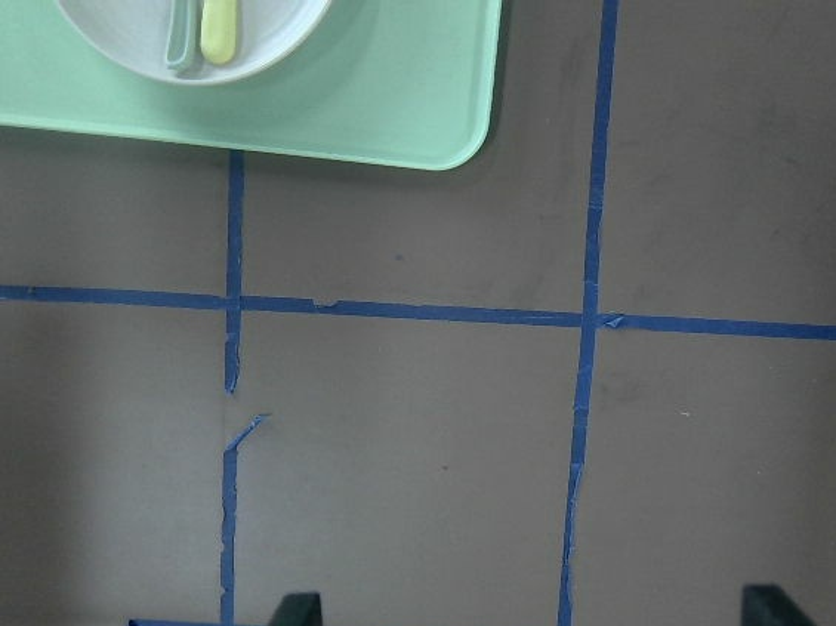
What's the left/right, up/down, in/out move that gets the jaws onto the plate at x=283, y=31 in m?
0.141 metres to the left, then 0.239 metres up, then 0.312 metres forward.
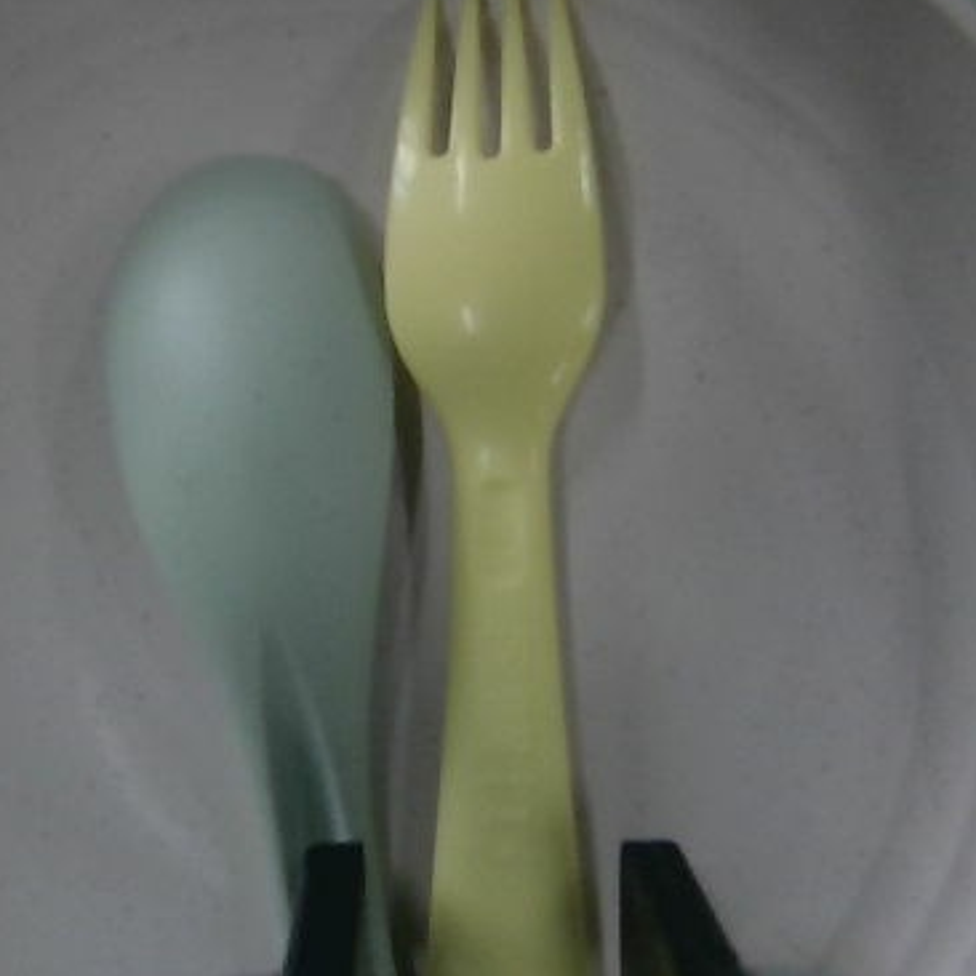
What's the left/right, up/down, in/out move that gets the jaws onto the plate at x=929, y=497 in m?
0.056 metres to the right, then 0.055 metres up, then 0.006 metres forward.
